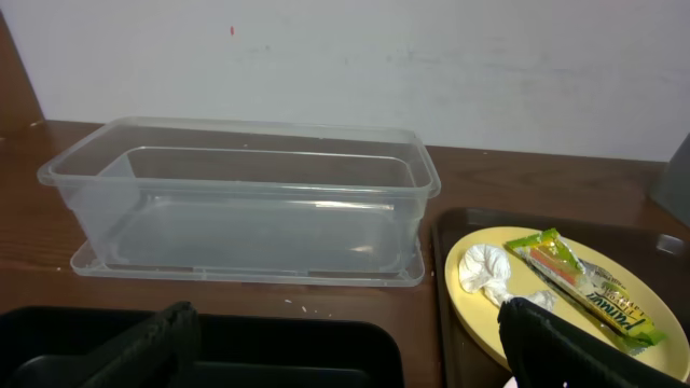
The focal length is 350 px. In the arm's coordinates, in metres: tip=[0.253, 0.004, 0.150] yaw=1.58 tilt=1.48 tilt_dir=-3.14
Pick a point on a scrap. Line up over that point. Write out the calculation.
Scrap: pixel (485, 271)
Where the gripper would land: below the picture
Error right in the picture ≈ 0.136 m
Error up in the picture ≈ 0.171 m
Picture right, in the arm's axes = (cos(yaw), sin(yaw)) = (cos(1.58), sin(1.58)) = (-0.009, 1.000)
Picture up, in the arm's axes = (-sin(yaw), cos(yaw)) = (-1.000, -0.009)
Move = error right * picture right + error up * picture up = 0.136 * (-0.009, 1.000) + 0.171 * (-1.000, -0.009) = (-0.172, 0.134) m
New position = tip + move = (0.253, 0.004) + (-0.172, 0.134) = (0.081, 0.138) m
Distance to move = sqrt((-0.172)^2 + 0.134^2) = 0.218 m
Lined up to begin with (within 0.02 m)? 0.218 >= 0.02, so no
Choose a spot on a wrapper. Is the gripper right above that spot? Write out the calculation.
Wrapper: pixel (582, 285)
Where the gripper would land: below the picture
Error right in the picture ≈ 0.233 m
Error up in the picture ≈ 0.172 m
Picture right, in the arm's axes = (cos(yaw), sin(yaw)) = (cos(1.58), sin(1.58)) = (-0.009, 1.000)
Picture up, in the arm's axes = (-sin(yaw), cos(yaw)) = (-1.000, -0.009)
Move = error right * picture right + error up * picture up = 0.233 * (-0.009, 1.000) + 0.172 * (-1.000, -0.009) = (-0.174, 0.231) m
New position = tip + move = (0.253, 0.004) + (-0.174, 0.231) = (0.079, 0.235) m
Distance to move = sqrt((-0.174)^2 + 0.231^2) = 0.289 m
Lined up (within 0.02 m)? 0.289 >= 0.02, so no
